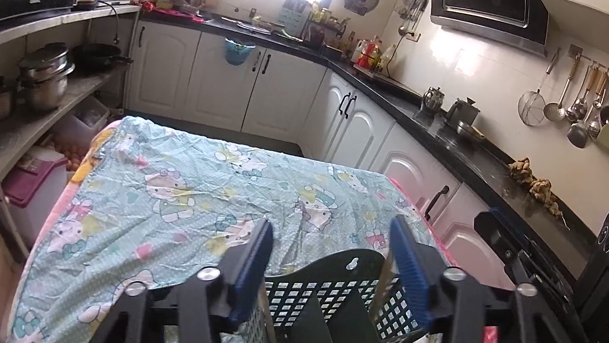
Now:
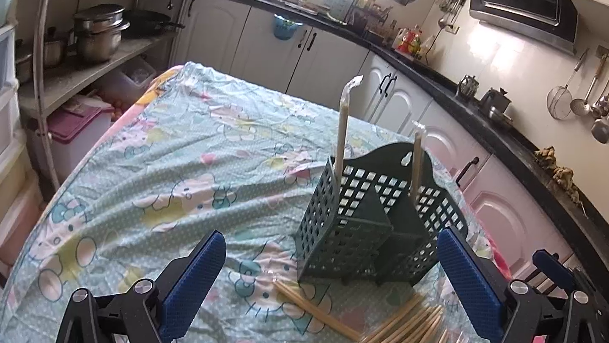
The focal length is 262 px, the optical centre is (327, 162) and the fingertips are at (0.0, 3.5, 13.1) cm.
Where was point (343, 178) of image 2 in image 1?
[279, 292]
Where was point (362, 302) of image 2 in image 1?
out of view
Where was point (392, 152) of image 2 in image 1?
[335, 261]
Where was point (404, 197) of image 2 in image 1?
[354, 295]
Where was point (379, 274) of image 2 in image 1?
out of view
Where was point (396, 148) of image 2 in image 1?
[339, 257]
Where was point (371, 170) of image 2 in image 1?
[310, 280]
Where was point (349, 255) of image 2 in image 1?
out of view
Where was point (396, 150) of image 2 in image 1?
[339, 259]
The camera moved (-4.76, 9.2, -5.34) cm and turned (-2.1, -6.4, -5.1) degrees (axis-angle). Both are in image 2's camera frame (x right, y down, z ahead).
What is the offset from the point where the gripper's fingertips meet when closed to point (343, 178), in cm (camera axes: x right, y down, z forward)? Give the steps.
Match in image 1: (279, 292)
Lens distortion: too large to triangulate
Estimated depth ≈ 28.4 cm
Right of the camera = (x − centre x) × depth ÷ focal length = (343 − 327) × 28.4 ÷ 262 = 1.7 cm
Down from the camera = (y − centre y) × depth ÷ focal length = (178 − 162) × 28.4 ÷ 262 = 1.7 cm
Offset = (right, down, depth) − fingertips = (1.7, 1.7, 28.4) − (0.0, 3.5, 13.1) = (1.7, -1.8, 15.3) cm
Between the fingers? no
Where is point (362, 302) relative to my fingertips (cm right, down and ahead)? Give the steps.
Match in image 1: out of view, so can't triangulate
Estimated depth ≈ 27.0 cm
Right of the camera ≈ 4.1 cm
Down from the camera ≈ 16.3 cm
Offset = (right, down, depth) − fingertips = (4.1, 16.3, 27.0) − (0.0, 3.5, 13.1) = (4.1, 12.8, 13.9) cm
Between the fingers? no
